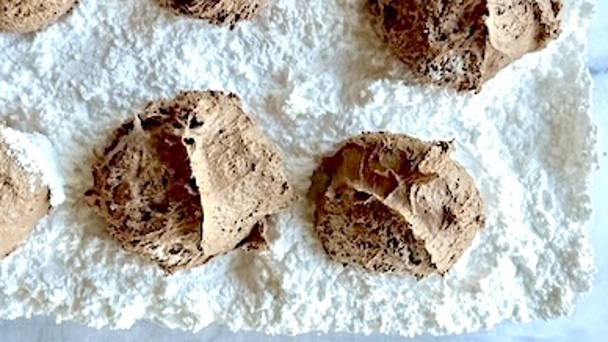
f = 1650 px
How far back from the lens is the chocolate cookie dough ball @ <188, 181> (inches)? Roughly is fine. Roughly 17 inches.
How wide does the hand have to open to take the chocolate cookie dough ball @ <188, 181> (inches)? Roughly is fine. The chocolate cookie dough ball @ <188, 181>: about 2 inches.
